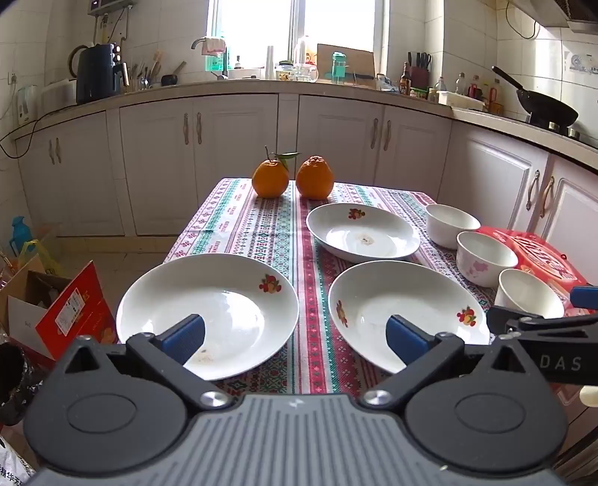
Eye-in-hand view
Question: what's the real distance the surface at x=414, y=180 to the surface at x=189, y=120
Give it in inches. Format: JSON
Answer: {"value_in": 43.0}

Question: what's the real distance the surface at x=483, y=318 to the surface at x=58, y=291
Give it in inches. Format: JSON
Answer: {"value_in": 42.2}

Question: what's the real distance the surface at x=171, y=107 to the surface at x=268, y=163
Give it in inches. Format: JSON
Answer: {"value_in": 31.2}

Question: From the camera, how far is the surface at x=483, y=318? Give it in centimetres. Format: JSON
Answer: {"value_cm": 24.7}

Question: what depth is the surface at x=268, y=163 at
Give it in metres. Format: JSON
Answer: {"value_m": 0.558}

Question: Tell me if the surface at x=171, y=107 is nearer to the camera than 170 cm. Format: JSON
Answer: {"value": true}

